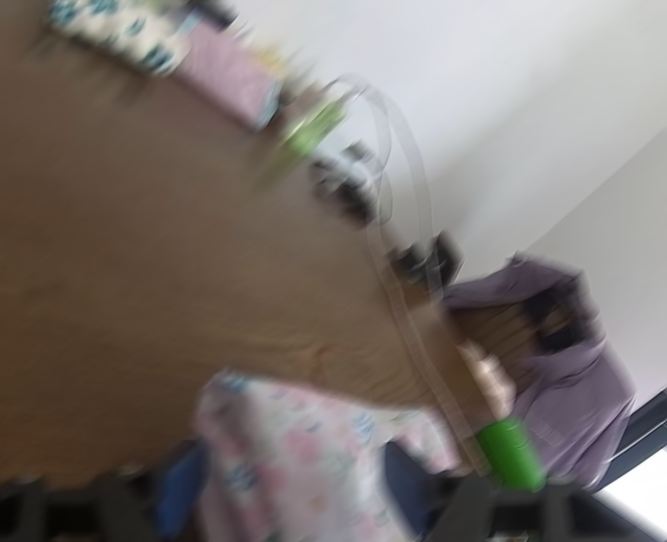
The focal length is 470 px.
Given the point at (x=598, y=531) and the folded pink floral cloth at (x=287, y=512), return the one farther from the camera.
the folded pink floral cloth at (x=287, y=512)

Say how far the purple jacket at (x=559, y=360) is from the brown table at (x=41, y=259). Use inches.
37.1 in

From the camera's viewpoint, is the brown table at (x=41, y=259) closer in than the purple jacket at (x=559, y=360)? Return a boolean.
true

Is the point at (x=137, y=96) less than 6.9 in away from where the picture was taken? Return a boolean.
false

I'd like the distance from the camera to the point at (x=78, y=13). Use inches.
14.5 in

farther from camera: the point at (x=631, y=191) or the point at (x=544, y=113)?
the point at (x=631, y=191)

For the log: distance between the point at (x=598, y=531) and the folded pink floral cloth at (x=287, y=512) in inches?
3.2 in

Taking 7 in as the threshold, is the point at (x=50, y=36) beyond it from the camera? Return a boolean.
true

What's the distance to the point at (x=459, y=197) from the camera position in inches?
44.7 in

